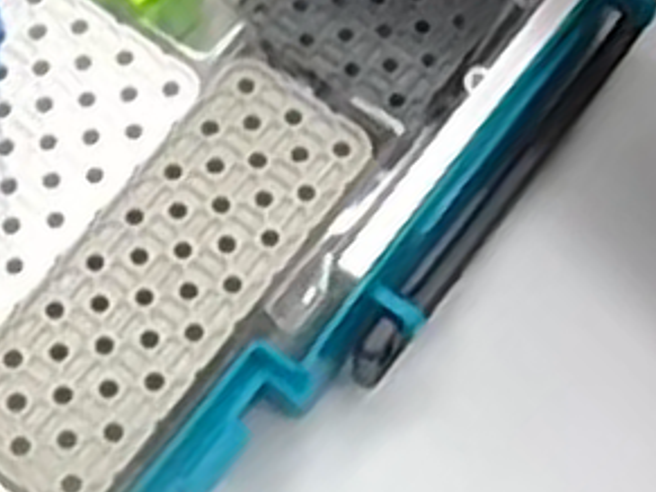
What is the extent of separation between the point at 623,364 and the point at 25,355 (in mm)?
135

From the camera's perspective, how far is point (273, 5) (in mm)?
358

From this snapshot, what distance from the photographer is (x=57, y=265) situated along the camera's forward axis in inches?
12.60

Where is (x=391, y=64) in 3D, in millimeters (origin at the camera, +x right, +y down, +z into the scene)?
(14, -41, 353)

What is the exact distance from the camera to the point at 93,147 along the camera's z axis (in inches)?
13.01

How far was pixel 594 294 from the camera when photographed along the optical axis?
36.0 centimetres

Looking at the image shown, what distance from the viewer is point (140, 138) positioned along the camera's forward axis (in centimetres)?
33.2

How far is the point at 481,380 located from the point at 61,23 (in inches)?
4.83

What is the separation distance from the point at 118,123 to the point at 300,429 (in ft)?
0.258

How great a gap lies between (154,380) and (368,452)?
0.061 m

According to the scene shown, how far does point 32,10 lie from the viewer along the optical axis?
13.43 inches

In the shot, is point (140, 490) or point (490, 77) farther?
point (490, 77)

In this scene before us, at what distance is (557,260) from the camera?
36.1 cm

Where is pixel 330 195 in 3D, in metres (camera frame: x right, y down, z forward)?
(0.000, -0.011, 0.327)

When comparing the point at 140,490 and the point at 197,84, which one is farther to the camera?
the point at 197,84

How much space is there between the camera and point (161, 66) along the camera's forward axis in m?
0.337

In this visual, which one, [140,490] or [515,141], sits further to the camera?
[515,141]

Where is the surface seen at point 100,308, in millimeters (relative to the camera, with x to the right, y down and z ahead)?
(-46, 12, 317)

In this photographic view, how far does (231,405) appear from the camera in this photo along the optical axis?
0.315 m

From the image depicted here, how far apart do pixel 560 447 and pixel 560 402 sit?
1.0 cm

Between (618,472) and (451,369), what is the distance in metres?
0.044
